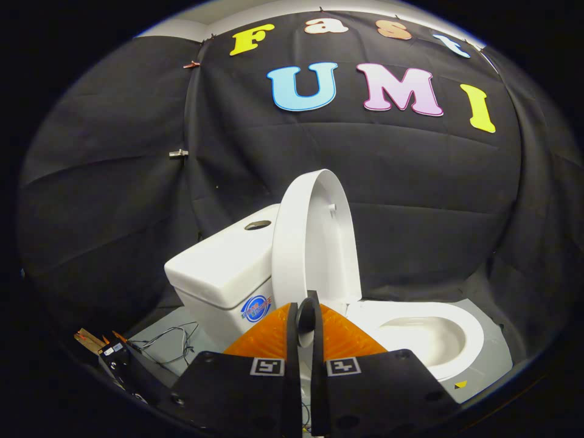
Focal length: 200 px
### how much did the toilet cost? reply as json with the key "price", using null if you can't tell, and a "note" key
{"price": null, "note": "can't tell the price from the photo"}

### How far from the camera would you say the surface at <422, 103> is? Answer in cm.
55.4

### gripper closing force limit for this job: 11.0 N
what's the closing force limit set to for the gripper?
the gripper's closing force limit is 11.0 N.

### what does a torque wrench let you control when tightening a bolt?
how much torque is applied

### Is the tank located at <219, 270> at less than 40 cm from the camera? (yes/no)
yes

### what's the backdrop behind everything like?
it's a dark black cloth hung up like a curtain, with colourful letters on it.

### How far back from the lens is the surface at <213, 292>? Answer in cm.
16.6

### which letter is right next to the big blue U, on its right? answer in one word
m

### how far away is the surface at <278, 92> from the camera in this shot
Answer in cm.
70.6

